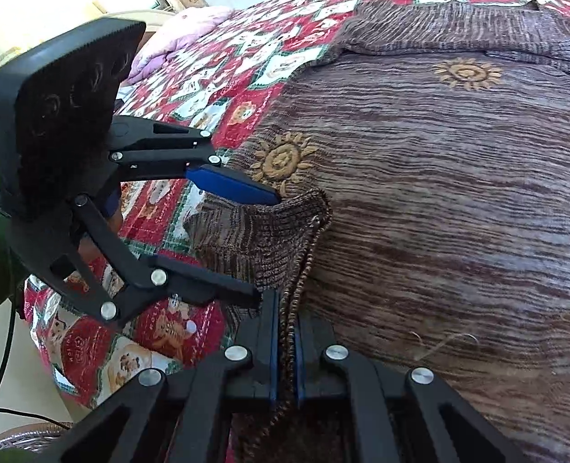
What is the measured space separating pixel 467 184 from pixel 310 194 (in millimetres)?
77

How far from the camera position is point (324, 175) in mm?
155

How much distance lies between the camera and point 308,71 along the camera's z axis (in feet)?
0.770

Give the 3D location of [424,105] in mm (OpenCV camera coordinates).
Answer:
(88, -78, 147)

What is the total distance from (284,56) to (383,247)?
0.301 m

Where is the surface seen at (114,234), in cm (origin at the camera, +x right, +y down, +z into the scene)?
(-7.2, 0.2, 10.3)

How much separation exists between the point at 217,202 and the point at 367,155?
9.9 centimetres

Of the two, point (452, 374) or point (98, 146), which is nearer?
point (452, 374)

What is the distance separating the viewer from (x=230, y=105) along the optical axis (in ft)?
0.920

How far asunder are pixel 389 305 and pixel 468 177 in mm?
72

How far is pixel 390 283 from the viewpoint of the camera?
110 millimetres

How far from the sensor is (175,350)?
15.1 cm

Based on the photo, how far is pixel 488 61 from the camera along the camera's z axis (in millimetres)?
143

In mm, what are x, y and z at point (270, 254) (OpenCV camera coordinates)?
(-7, 11, 140)

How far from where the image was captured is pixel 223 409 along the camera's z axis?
0.185ft

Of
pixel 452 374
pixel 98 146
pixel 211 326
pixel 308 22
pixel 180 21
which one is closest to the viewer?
pixel 452 374

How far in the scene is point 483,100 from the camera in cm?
12.7

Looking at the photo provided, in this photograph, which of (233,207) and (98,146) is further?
(233,207)

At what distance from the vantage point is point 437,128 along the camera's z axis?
13.4 cm

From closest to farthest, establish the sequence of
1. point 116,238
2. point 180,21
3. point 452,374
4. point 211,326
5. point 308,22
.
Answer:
1. point 452,374
2. point 116,238
3. point 211,326
4. point 308,22
5. point 180,21

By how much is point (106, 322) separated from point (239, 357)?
55mm

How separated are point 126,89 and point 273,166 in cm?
124.7
